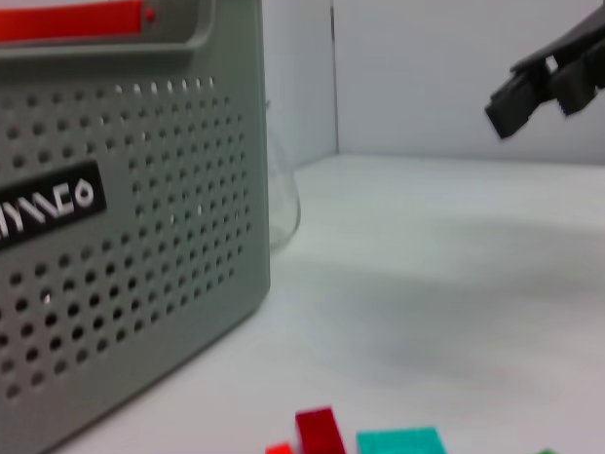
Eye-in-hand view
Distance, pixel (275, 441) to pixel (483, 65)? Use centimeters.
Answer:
Roughly 63.5cm.
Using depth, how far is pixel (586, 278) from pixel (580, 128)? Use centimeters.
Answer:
Roughly 40.0cm in a straight line.
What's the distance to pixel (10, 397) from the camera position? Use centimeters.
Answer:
22.2cm from the camera.
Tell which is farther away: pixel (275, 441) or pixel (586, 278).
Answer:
That would be pixel (586, 278).
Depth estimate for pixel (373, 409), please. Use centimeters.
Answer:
Roughly 26.7cm from the viewpoint.
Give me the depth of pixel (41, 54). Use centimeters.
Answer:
The depth is 20.9cm.
